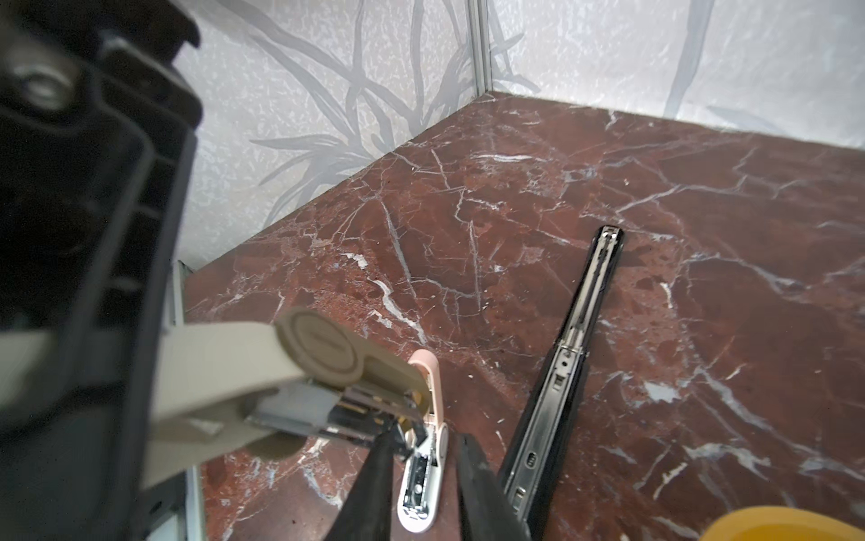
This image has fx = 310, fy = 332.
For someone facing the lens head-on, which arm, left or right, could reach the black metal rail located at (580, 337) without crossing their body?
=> left
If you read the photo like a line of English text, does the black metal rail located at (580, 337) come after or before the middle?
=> after
